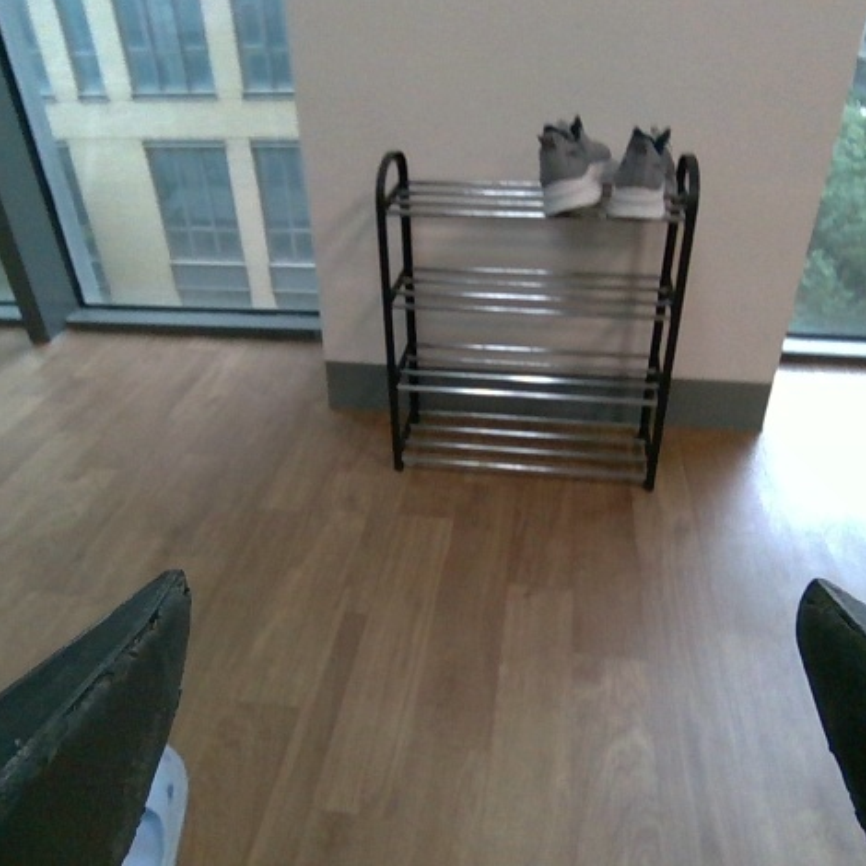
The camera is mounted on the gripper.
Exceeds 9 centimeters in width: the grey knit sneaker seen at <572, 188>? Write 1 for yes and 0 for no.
0
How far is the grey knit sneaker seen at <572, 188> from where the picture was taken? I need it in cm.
Approximately 105.5 centimeters
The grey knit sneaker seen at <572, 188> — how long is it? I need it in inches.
Approximately 4.6 inches
